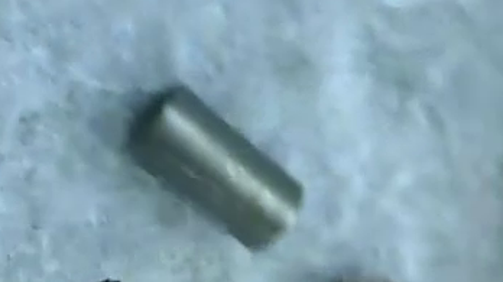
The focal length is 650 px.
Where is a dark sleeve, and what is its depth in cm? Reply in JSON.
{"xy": [216, 168], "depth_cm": 12.7}
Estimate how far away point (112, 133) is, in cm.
14.0
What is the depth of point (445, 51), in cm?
13.7
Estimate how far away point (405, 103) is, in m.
0.140
